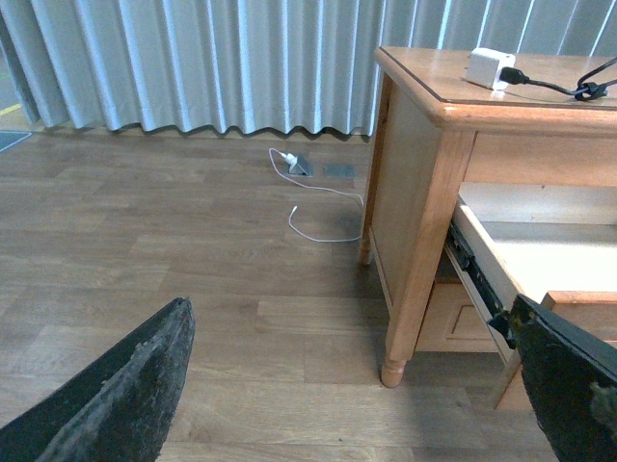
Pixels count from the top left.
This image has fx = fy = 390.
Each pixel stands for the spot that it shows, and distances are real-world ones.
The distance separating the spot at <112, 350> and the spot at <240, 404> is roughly 25 inches.
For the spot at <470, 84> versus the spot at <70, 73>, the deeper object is the spot at <70, 73>.
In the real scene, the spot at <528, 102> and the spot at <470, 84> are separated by 3 inches, point to point.
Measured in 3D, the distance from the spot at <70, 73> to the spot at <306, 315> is 58 inches.
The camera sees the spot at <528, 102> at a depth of 15 inches.
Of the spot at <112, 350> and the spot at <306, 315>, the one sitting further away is the spot at <306, 315>.
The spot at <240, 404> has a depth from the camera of 26 inches.
